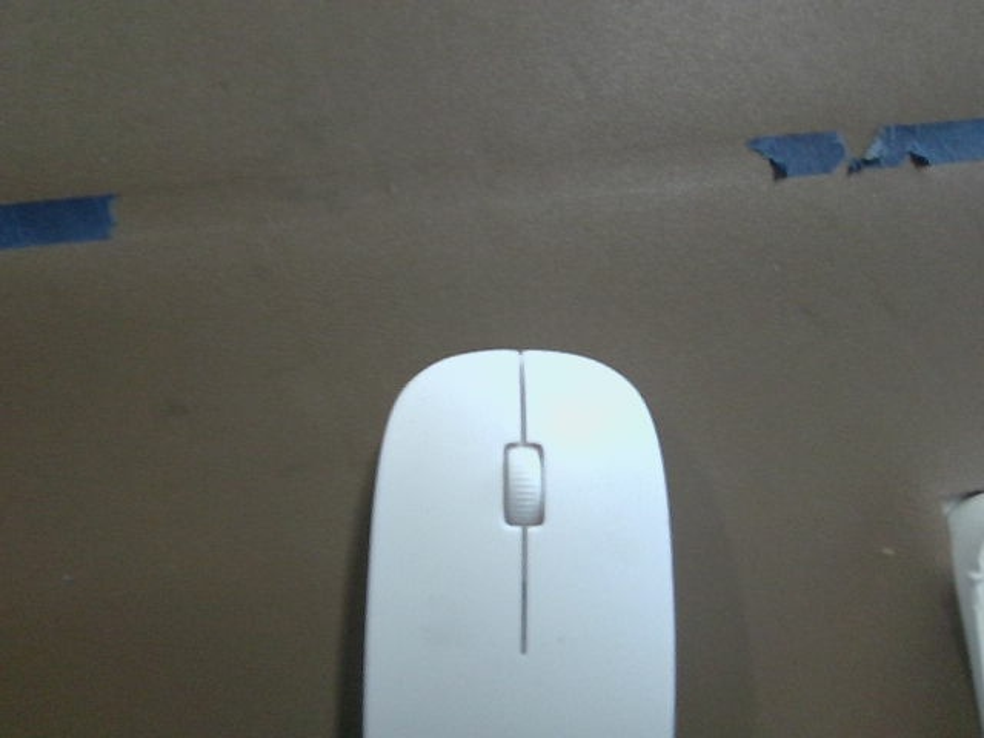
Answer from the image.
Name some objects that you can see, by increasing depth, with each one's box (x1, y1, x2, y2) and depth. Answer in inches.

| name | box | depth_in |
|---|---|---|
| white computer mouse | [363, 351, 675, 738] | 5.1 |
| blue masking tape | [0, 195, 115, 249] | 6.1 |
| blue masking tape | [747, 132, 846, 180] | 6.4 |
| blue masking tape | [849, 118, 984, 172] | 6.5 |

